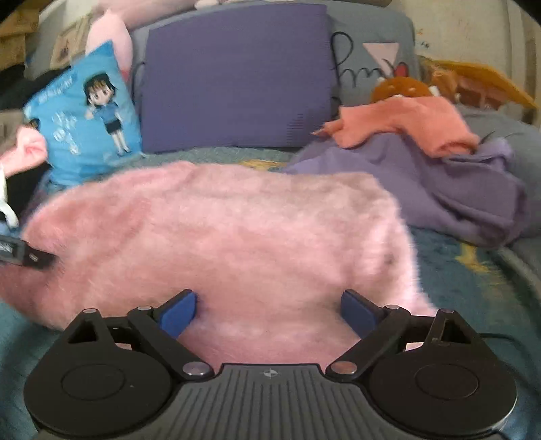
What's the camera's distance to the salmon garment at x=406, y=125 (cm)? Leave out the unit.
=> 31.8
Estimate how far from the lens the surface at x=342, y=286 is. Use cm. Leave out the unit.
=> 14.0
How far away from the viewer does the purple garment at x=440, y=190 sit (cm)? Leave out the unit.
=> 27.0
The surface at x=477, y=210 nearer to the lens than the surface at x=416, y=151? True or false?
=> True
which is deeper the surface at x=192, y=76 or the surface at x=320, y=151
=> surface at x=192, y=76
